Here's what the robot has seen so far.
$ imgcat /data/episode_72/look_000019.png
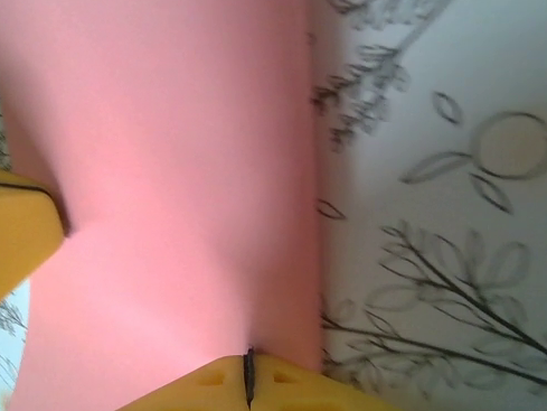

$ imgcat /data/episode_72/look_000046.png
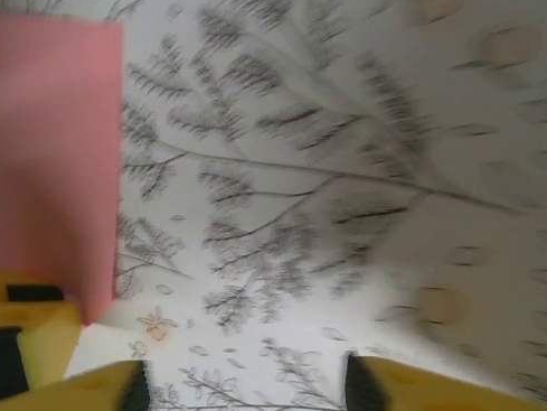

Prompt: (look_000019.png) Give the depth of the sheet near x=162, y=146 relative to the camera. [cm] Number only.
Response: 8.6

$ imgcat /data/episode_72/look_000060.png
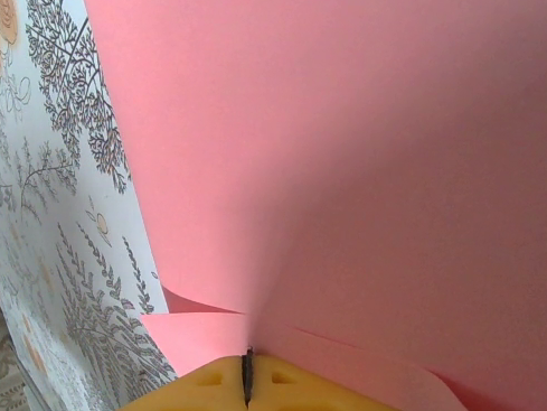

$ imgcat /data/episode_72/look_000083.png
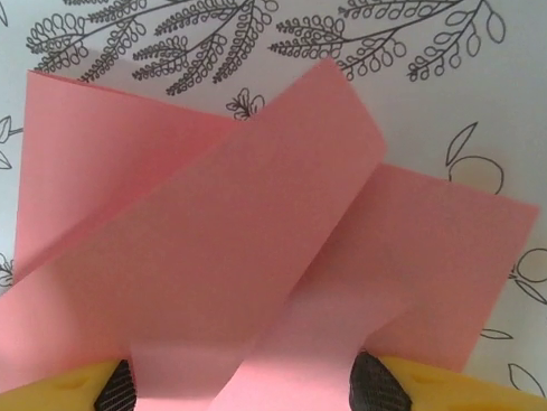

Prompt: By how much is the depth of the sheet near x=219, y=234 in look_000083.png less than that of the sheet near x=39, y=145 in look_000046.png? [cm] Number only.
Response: 8.8

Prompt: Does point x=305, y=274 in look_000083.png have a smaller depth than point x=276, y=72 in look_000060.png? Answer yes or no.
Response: No.

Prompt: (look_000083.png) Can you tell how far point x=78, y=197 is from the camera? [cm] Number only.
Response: 8.9

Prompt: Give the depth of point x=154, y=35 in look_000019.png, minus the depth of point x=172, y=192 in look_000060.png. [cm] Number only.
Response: -2.1

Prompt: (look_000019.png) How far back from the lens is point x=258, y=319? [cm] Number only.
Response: 8.6

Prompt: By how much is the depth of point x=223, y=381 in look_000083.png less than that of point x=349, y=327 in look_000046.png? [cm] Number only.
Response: 2.4

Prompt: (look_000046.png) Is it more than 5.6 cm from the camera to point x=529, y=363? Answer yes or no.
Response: Yes.

